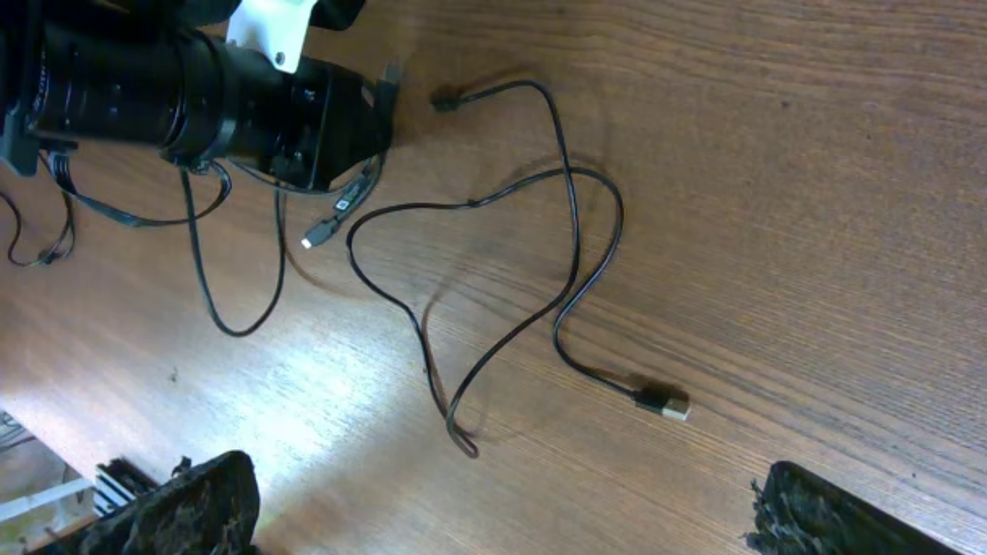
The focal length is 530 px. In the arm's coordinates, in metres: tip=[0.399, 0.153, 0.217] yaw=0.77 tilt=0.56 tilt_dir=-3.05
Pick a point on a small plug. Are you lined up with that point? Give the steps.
Small plug: pixel (665, 400)
Going straight down, the gripper lands at: (689, 323)
Error right in the image: about -0.012 m
Error up in the image: about -0.045 m
Image right, in the arm's axes = (cos(yaw), sin(yaw)) = (cos(0.77), sin(0.77)) = (0.718, 0.696)
Image up, in the arm's axes = (-sin(yaw), cos(yaw)) = (-0.696, 0.718)
Move = error right * image right + error up * image up = -0.012 * (0.718, 0.696) + (-0.045) * (-0.696, 0.718) = (0.023, -0.041) m
New position = tip + move = (0.399, 0.153) + (0.023, -0.041) = (0.422, 0.112) m
Length of the move = sqrt(0.023^2 + (-0.041)^2) = 0.047 m
Lined up (within 0.02 m)? 0.047 >= 0.02, so no
